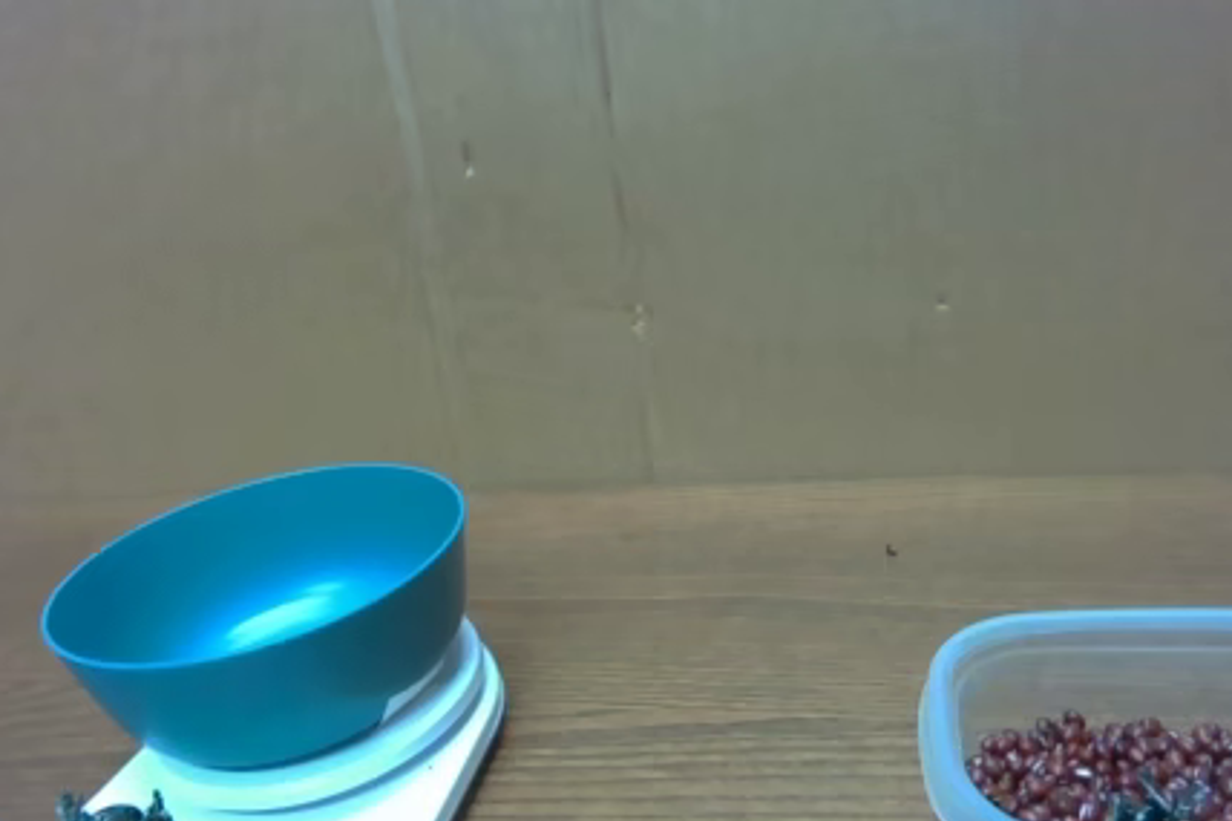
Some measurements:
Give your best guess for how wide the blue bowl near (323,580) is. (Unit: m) 0.137 meters
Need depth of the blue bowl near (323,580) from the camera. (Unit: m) 0.458 meters
